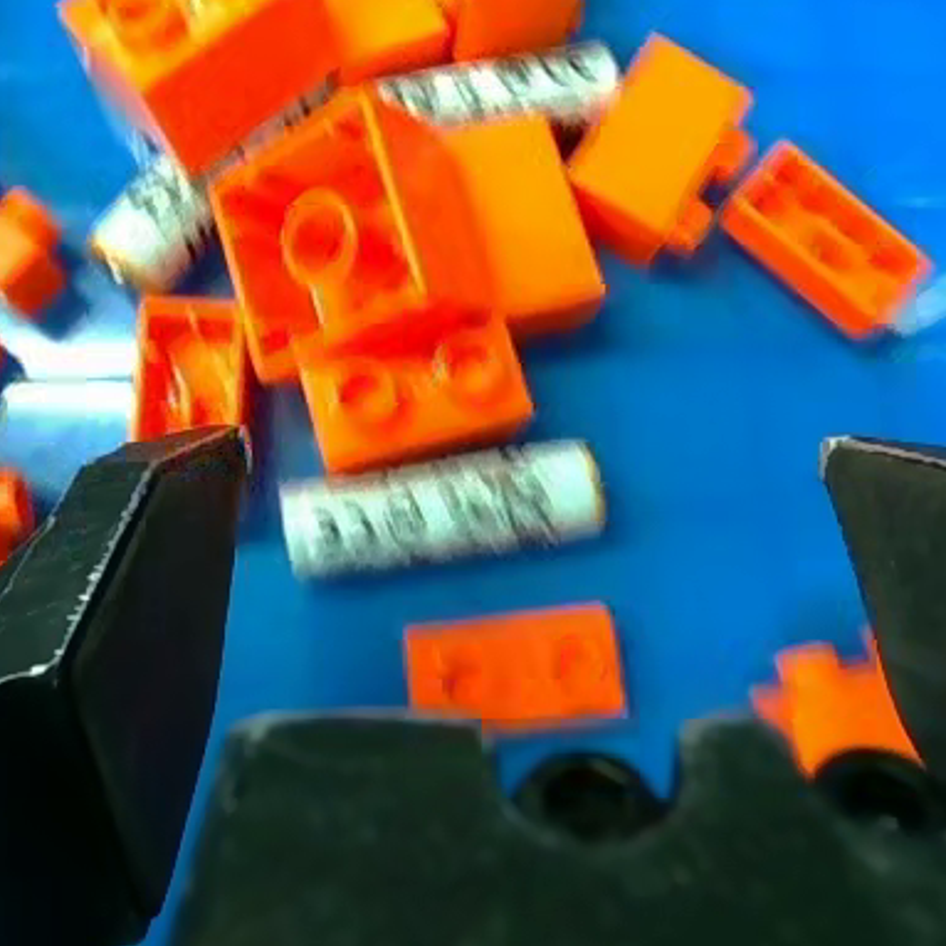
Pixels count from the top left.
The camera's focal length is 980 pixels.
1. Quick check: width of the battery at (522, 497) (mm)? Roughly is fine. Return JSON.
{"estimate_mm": 14}
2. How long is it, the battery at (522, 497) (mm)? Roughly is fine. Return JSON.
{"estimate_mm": 45}
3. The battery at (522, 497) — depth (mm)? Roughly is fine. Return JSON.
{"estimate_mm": 139}
